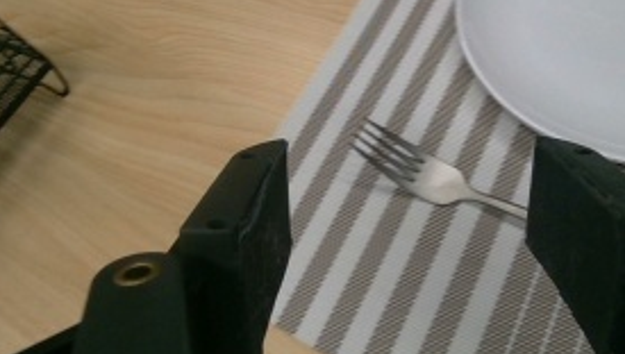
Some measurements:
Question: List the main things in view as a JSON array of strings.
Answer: ["fork", "striped placemat", "white plate", "wooden table", "black wire object", "black gripper fingers"]

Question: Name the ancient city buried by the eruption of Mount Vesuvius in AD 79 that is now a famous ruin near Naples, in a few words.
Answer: Pompeii

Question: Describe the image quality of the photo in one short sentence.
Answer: The photo is slightly soft and grainy.

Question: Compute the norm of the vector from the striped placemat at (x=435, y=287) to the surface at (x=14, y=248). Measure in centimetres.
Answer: 25.0

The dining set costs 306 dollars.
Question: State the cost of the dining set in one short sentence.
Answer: The dining set costs 306 dollars.

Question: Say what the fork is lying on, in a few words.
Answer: A striped placemat

